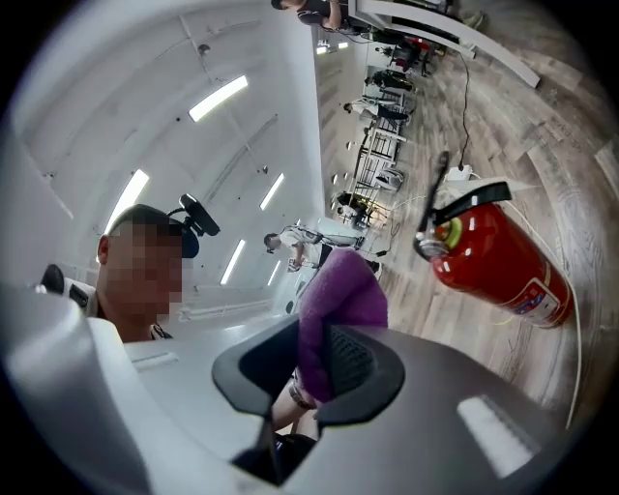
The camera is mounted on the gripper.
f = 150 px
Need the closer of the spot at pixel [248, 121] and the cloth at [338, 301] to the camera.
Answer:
cloth at [338, 301]
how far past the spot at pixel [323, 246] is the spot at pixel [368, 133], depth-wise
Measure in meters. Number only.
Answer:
0.93
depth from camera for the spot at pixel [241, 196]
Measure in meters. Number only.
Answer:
3.72
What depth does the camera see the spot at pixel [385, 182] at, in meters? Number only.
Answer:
2.12
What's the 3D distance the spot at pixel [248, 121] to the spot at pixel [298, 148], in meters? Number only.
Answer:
1.87
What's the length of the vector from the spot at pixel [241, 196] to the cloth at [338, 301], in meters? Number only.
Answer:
4.35
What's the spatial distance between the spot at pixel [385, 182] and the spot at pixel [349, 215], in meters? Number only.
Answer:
2.07
